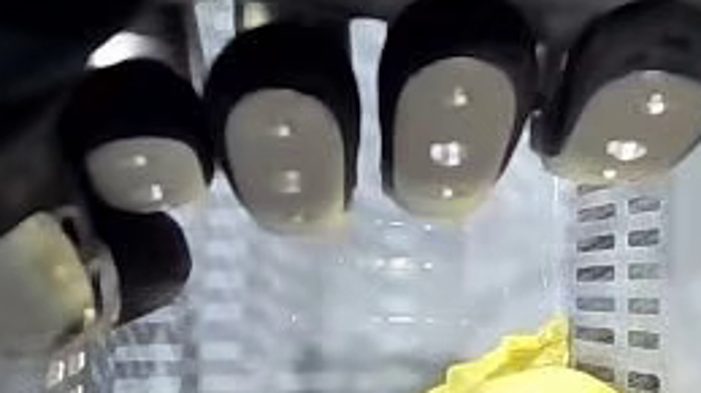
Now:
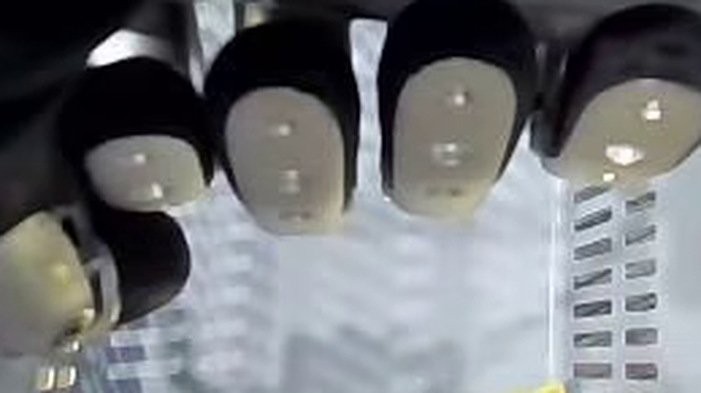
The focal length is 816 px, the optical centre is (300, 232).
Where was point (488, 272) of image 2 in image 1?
[492, 204]
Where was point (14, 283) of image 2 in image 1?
on the gripper
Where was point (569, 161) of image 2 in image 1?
on the gripper
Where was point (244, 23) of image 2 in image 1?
on the gripper
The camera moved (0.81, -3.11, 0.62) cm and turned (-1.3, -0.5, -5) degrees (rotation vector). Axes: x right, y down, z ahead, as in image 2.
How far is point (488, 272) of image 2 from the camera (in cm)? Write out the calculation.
Match in image 1: (492, 204)
Lens distortion: small
With the camera's turn undone = (492, 204) rotated by (1.3, 0.5, 5) degrees = (502, 203)
Shift in y = 203 − 272 = -69 px
Pixels from centre = 203 − 232 = -29 px
Depth = (focal length × move down − pixels from centre × move ahead) / shift = (816 × (-3.11) − (-29) × 0.62) / (-69) = (-2537.76 − (-17.98)) / (-69) = -2519.78 / (-69) = 36.5 cm
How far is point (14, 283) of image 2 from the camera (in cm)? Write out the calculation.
Match in image 1: it moves with the camera, so can't triangulate
Depth ≈ 9.1 cm
